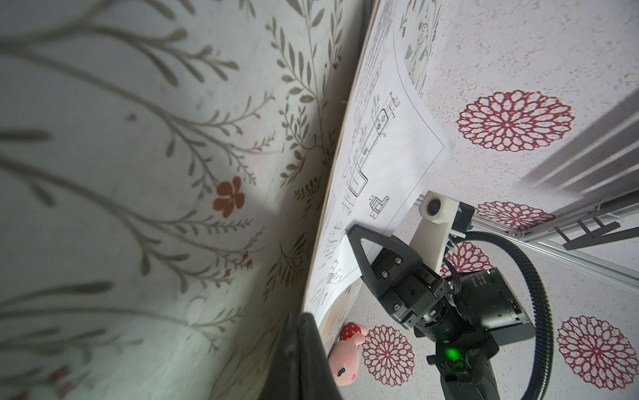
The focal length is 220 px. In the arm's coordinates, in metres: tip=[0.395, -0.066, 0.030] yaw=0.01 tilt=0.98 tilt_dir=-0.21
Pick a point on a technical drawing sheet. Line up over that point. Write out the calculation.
Technical drawing sheet: at (393, 145)
Going straight down, the gripper lands at: (246, 287)
Error right in the picture: about 0.180 m
Error up in the picture: about 0.006 m
Picture right, in the arm's axes = (cos(yaw), sin(yaw)) = (cos(0.01), sin(0.01)) = (1.000, 0.010)
Picture up, in the arm's axes = (-sin(yaw), cos(yaw)) = (-0.010, 1.000)
Move = error right * picture right + error up * picture up = 0.180 * (1.000, 0.010) + 0.006 * (-0.010, 1.000) = (0.180, 0.008) m
Target = tip + move = (0.395, -0.066) + (0.180, 0.008) = (0.575, -0.058) m
Length of the move = sqrt(0.180^2 + 0.008^2) = 0.180 m
Already lined up (within 0.02 m)? 0.180 >= 0.02, so no
